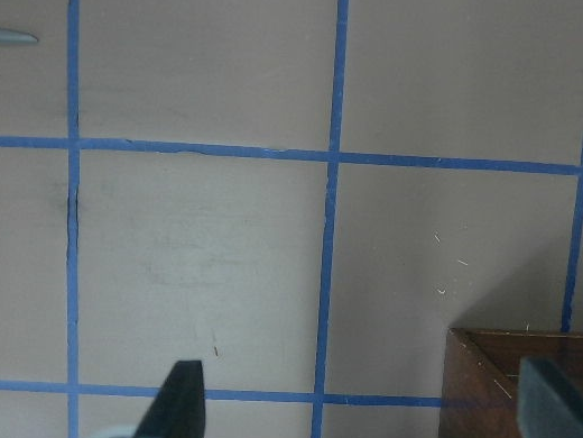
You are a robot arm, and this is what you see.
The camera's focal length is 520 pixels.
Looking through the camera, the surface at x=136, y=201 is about 493 mm away.
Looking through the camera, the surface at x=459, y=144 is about 483 mm away.
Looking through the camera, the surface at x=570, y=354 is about 447 mm away.
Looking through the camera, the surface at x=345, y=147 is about 483 mm away.
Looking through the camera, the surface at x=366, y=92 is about 479 mm away.
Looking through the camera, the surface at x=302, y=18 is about 474 mm away.
